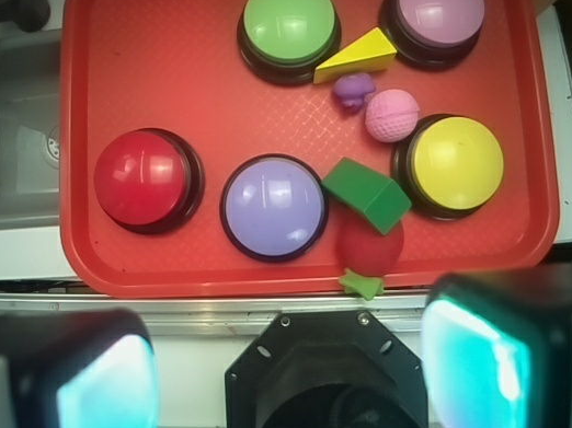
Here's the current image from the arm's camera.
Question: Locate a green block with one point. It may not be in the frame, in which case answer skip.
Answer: column 366, row 194

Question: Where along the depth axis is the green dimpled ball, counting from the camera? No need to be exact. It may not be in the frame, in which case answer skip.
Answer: skip

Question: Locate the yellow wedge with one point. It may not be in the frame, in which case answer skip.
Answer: column 357, row 56

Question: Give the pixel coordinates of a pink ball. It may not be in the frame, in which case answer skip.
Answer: column 390, row 115

